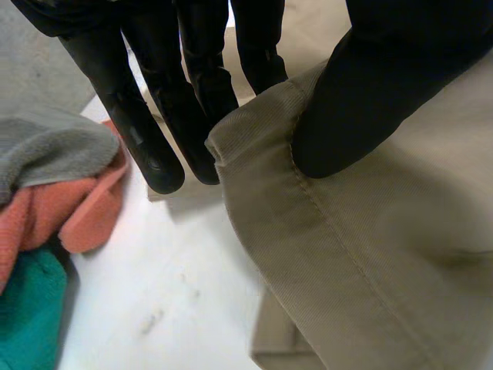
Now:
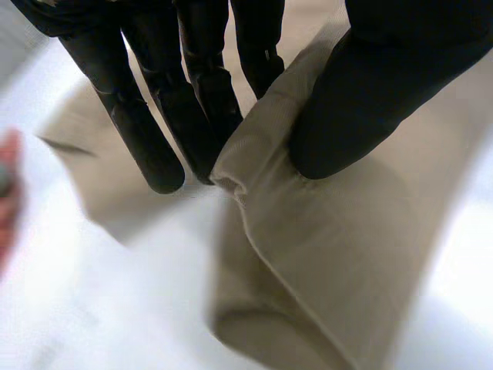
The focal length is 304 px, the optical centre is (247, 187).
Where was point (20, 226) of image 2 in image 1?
[126, 194]
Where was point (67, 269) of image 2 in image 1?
[170, 239]
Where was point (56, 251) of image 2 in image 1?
[159, 220]
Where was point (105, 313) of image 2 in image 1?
[210, 288]
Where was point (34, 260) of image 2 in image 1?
[138, 227]
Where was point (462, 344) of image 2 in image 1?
out of view
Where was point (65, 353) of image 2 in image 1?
[168, 322]
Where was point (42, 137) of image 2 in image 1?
hidden
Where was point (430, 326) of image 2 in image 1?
out of view
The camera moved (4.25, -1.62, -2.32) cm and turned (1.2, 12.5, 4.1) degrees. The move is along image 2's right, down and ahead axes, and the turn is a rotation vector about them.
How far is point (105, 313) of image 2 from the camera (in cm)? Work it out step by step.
Same point in image 1: (210, 288)
Lens distortion: small
Without the rotation = (210, 288) rotated by (-1.2, -12.5, -4.1) degrees = (147, 305)
Disparity in x = 147 - 105 = 42 px
Pixels from centre = 147 - 247 = -100 px
Depth = (focal length * move right - pixels from centre * move ahead) / disparity = (304 * 4.25 - (-100) * (-2.32)) / 42 = (1292 - 232) / 42 = 1060 / 42 = 25.2 cm
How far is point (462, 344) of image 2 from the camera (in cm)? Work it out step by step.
Same point in image 1: out of view, so can't triangulate
Estimated depth ≈ 16.3 cm
